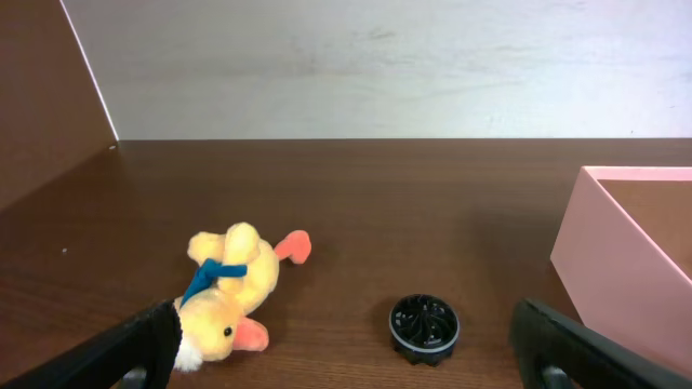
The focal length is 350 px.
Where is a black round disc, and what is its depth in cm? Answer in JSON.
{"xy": [424, 326], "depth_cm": 26.2}
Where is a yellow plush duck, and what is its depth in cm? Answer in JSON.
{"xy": [230, 286], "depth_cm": 27.0}
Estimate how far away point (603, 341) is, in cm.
6.7
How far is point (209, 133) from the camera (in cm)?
66.3
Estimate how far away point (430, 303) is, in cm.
27.9
